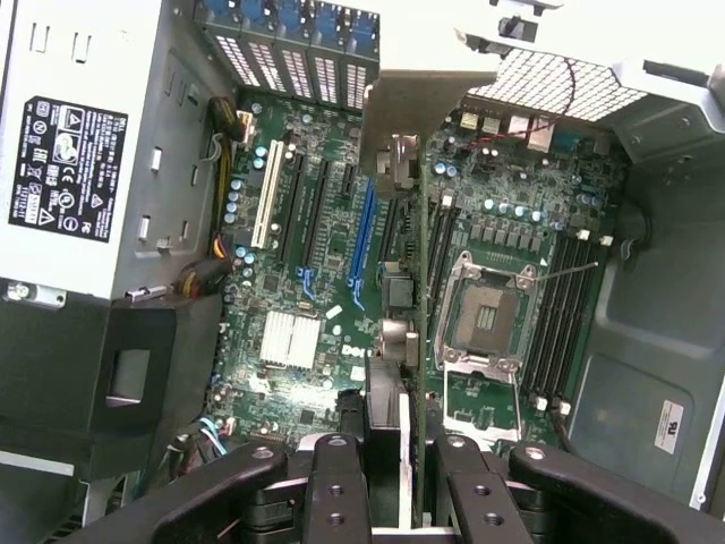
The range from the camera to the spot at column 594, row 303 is 38 cm.
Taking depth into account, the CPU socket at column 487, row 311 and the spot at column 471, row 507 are 31 cm apart.
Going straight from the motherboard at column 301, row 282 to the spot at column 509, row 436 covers 20 cm.
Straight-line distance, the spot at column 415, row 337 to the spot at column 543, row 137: 27 cm.
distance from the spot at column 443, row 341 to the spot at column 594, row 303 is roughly 13 cm
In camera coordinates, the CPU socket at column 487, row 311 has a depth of 38 cm.
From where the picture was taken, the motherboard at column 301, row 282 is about 37 cm away.
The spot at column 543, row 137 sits 34 cm from the camera.
